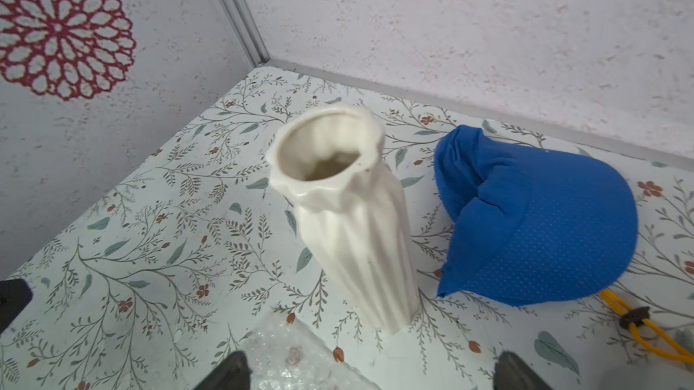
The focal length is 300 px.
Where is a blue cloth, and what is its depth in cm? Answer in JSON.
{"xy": [541, 208], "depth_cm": 24.9}
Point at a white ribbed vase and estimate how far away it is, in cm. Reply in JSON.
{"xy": [330, 134], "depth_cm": 14.7}
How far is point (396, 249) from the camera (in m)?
0.161
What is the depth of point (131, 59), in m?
0.466
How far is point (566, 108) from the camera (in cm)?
35.8
